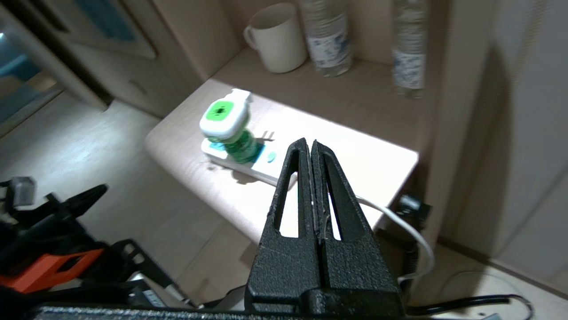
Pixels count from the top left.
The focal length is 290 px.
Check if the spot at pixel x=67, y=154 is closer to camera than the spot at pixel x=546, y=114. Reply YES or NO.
NO

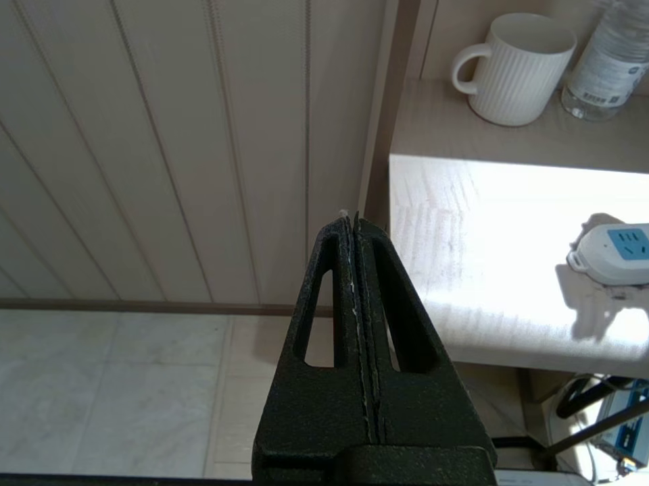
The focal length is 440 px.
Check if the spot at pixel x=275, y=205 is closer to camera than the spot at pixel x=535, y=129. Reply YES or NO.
NO

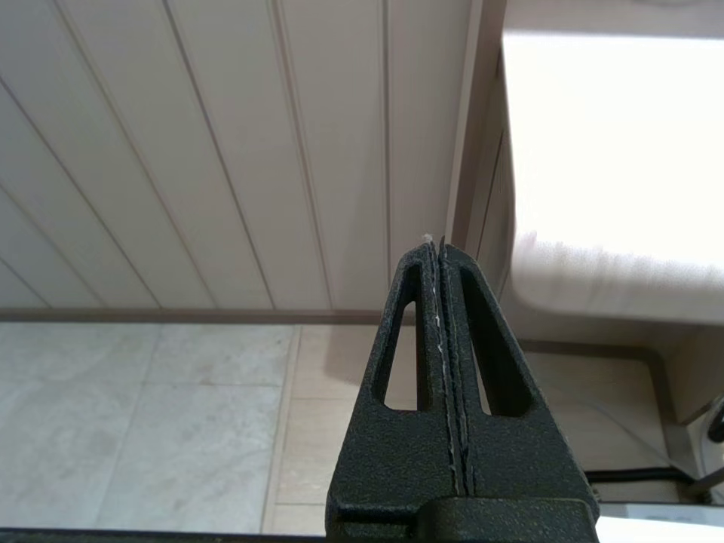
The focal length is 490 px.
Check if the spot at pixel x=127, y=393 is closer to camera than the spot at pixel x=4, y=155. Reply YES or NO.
NO

